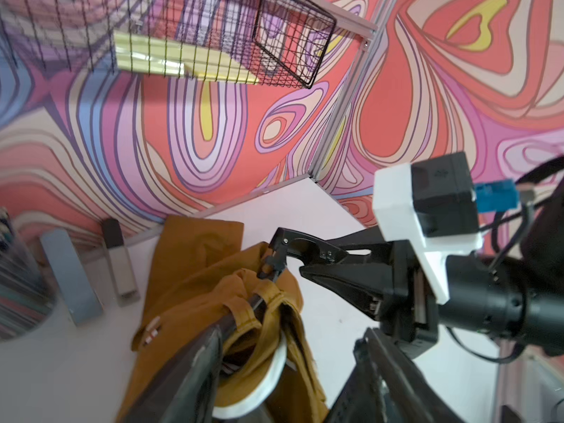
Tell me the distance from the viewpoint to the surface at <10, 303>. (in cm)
32.1
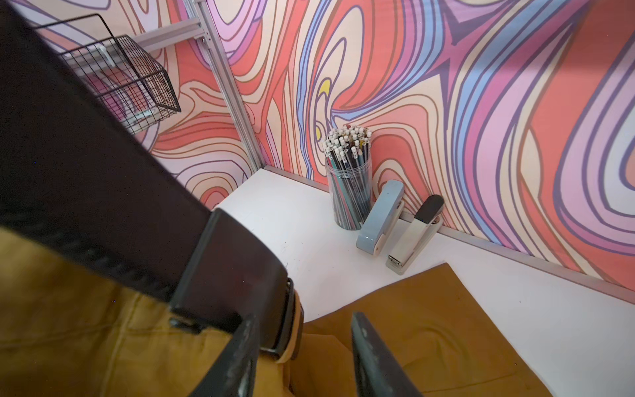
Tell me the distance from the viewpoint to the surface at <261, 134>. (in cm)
67.2
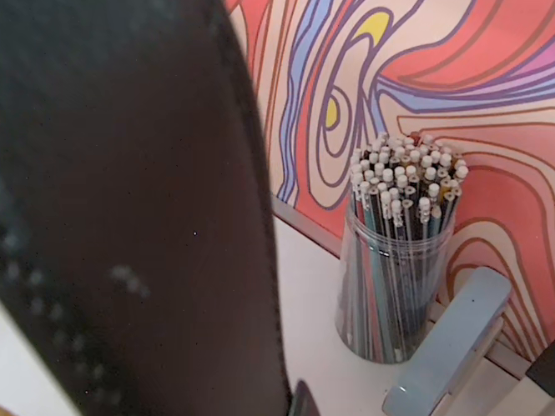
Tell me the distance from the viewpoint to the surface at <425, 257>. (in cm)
44.8
